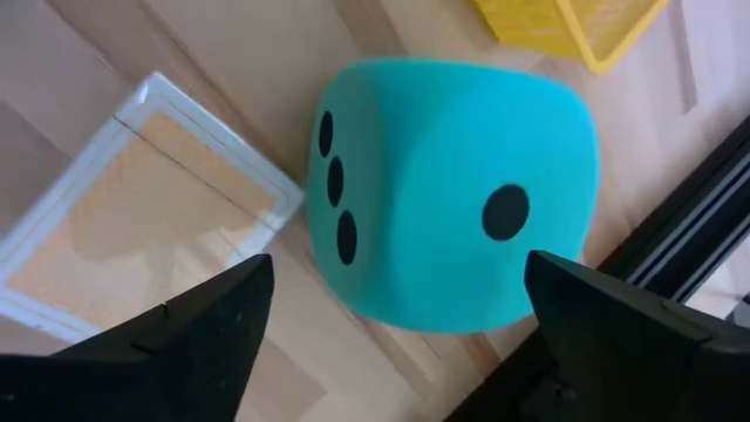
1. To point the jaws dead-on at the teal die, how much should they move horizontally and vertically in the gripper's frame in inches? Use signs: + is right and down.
0.4, -0.9
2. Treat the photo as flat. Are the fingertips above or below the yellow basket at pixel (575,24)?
Below.
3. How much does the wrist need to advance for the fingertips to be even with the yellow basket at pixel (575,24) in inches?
2.0
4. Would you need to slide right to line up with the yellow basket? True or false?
True.
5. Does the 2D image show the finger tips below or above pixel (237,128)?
Below.
